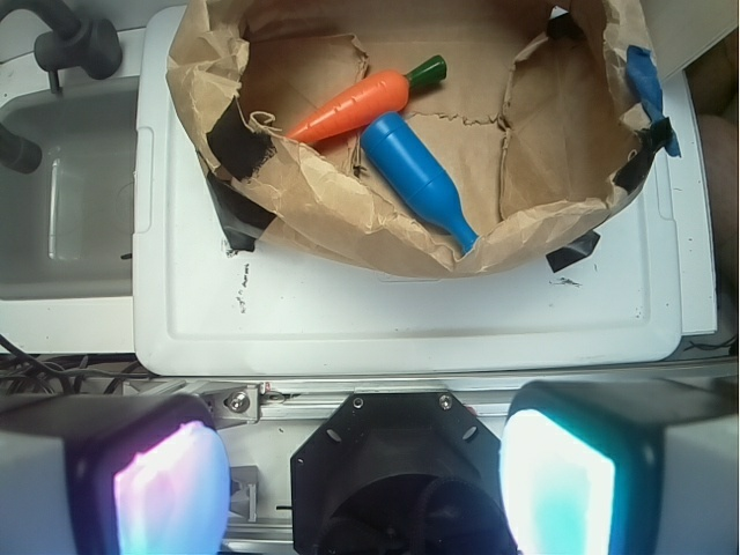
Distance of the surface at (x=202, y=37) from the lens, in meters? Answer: The range from the camera to the surface at (x=202, y=37) is 0.18 meters.
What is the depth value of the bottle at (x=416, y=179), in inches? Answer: In camera coordinates, the bottle at (x=416, y=179) has a depth of 10 inches.
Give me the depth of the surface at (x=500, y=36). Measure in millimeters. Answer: The surface at (x=500, y=36) appears at a camera distance of 276 millimeters.
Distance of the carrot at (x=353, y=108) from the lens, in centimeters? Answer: In this image, the depth of the carrot at (x=353, y=108) is roughly 26 centimeters.
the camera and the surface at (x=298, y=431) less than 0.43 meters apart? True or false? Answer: True
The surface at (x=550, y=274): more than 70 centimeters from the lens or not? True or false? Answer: False
